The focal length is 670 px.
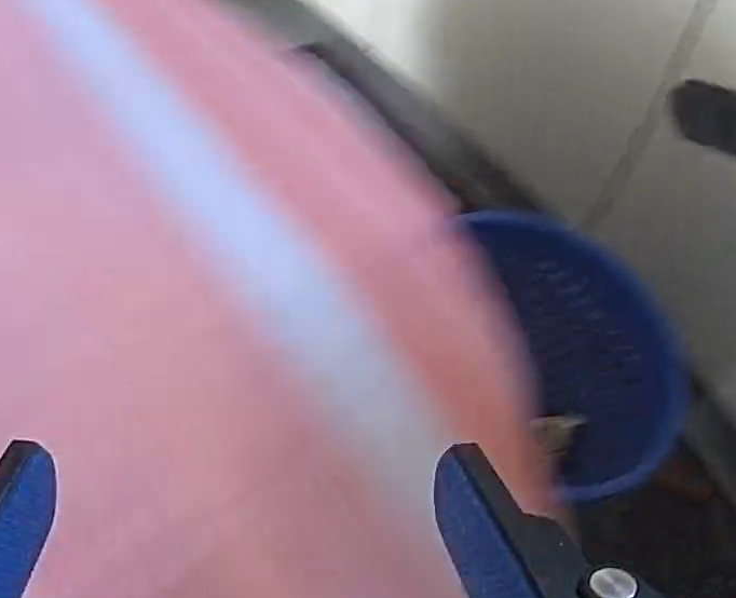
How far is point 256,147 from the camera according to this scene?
8.69 inches

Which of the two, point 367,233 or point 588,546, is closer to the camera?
point 367,233

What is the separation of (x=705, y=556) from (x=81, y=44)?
79.6cm

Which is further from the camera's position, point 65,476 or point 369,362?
point 369,362

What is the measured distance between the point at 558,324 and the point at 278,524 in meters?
0.522

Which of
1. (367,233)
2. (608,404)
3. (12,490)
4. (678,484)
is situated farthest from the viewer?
(678,484)

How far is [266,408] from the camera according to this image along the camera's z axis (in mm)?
166

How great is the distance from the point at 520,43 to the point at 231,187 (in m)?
0.617

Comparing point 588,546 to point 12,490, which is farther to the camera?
point 588,546

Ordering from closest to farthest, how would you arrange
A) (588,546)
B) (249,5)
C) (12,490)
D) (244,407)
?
(12,490) → (244,407) → (588,546) → (249,5)

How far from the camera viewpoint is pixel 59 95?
218 millimetres

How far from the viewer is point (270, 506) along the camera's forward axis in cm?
15.2

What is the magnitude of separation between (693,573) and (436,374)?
2.202ft

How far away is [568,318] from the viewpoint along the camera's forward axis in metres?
0.617

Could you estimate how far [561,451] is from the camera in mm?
631

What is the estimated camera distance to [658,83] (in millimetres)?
600

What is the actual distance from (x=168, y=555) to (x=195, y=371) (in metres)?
0.049

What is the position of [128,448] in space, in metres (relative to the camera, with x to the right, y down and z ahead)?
(-0.057, 0.037, 0.151)

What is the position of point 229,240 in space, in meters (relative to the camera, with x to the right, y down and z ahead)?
(-0.041, -0.018, 0.194)

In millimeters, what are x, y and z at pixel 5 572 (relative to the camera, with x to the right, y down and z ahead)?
(-50, 41, 80)

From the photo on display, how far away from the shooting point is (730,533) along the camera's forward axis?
69.7 centimetres

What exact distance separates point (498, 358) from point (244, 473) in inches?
3.41

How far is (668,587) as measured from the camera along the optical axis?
0.644 metres
